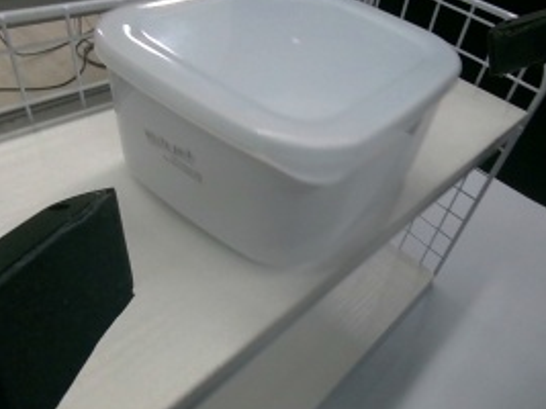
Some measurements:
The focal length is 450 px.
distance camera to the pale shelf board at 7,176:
0.197m
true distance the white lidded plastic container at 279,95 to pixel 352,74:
0.035m
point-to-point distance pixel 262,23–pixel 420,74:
0.067m
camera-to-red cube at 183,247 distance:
can't see any red cube
